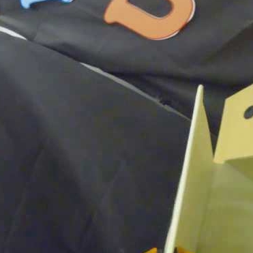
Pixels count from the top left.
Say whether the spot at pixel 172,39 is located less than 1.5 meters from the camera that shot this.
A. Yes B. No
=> A
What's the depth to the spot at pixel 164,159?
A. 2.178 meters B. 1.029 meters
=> B
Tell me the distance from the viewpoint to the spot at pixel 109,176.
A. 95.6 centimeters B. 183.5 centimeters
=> A
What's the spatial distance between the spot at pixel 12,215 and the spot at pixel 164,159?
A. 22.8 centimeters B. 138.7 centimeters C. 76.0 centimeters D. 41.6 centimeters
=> C
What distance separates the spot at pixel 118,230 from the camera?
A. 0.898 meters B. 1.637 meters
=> A
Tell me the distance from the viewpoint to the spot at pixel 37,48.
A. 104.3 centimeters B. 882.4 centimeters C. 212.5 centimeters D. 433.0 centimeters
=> A
